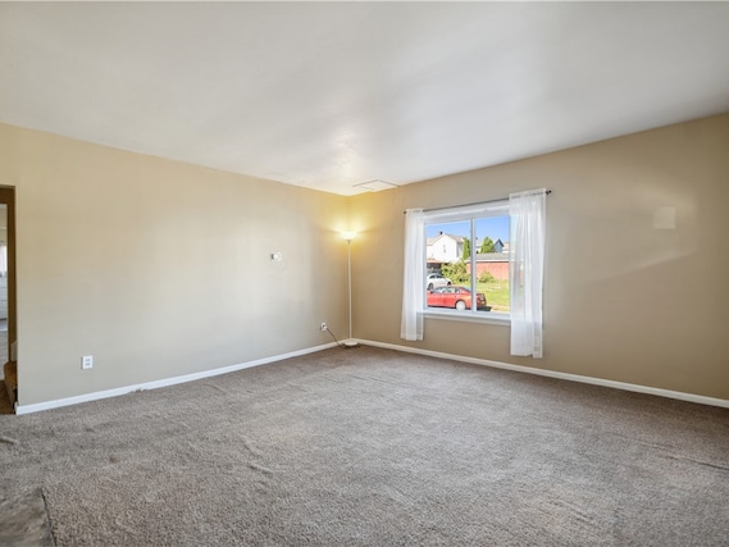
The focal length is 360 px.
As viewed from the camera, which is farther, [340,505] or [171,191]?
[171,191]

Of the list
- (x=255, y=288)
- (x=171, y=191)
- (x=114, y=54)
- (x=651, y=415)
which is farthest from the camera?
(x=255, y=288)

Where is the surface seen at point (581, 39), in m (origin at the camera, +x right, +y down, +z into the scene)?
(1.27, -1.37, 2.08)

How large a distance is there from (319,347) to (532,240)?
3.53m

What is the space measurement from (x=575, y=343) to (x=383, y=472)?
9.31 feet

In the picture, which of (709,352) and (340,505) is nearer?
(340,505)

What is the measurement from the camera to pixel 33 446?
2.71 m

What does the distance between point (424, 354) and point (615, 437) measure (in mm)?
2855

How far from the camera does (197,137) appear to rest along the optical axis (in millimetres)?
3593

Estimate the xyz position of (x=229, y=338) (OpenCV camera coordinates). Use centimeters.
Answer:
(-175, 85, 475)

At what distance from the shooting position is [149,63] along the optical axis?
233cm

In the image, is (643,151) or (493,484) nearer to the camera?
(493,484)

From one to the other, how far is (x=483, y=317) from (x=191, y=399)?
141 inches

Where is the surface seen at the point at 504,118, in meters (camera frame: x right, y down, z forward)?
(1.23, -1.37, 3.15)

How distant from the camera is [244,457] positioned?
8.18 feet

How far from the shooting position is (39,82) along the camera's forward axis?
258cm

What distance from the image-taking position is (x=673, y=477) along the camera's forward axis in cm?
214

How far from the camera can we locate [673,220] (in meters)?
3.35

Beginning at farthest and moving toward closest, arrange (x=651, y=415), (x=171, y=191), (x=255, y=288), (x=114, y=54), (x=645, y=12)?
1. (x=255, y=288)
2. (x=171, y=191)
3. (x=651, y=415)
4. (x=114, y=54)
5. (x=645, y=12)

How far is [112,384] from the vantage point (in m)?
3.83

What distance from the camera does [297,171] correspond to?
474 cm

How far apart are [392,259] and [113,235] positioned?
142 inches

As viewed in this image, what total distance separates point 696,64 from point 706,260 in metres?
1.77
